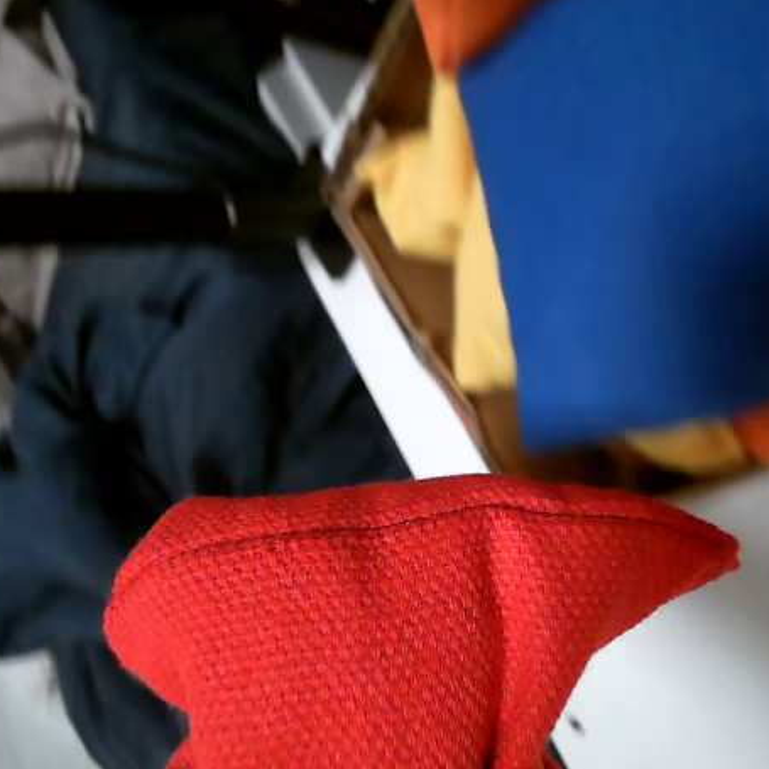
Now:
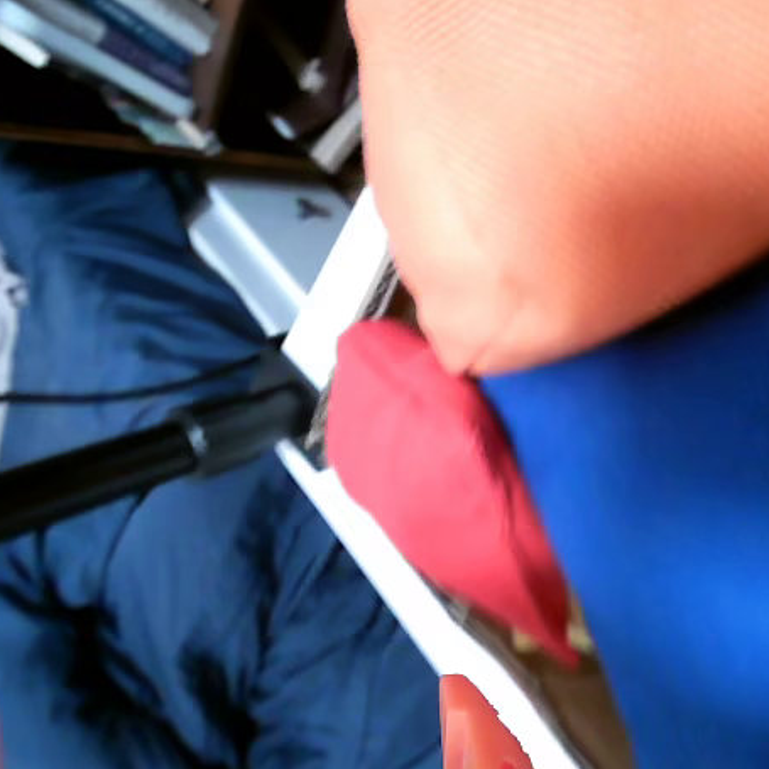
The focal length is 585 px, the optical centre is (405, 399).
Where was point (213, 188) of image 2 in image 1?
[287, 42]
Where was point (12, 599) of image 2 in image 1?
[53, 401]
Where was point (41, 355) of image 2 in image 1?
hidden
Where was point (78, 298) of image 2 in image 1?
[143, 126]
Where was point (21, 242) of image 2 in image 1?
[95, 65]
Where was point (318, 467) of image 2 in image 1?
[337, 278]
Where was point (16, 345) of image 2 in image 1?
[79, 172]
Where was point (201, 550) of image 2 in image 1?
[225, 371]
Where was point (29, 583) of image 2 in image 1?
[69, 392]
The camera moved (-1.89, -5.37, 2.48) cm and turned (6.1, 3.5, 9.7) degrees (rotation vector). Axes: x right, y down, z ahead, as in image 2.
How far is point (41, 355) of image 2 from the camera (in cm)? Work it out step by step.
Same point in image 1: hidden, so can't triangulate
Depth by eye ≈ 54.9 cm
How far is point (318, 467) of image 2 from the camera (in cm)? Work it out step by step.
Same point in image 1: (337, 278)
Lens distortion: small
Without the rotation = (337, 278) rotated by (-6.1, -3.5, -9.7) degrees = (288, 357)
Parallax in y = 357 − 467 = -110 px
Pixels from centre = 357 − 399 = -42 px
Depth = (focal length × move down − pixels from centre × move ahead) ÷ parallax = (585 × (-5.37) − (-42) × 2.48) ÷ (-110) = (-3141.45 − (-104.16)) ÷ (-110) = -3037.29 ÷ (-110) = 27.6 cm
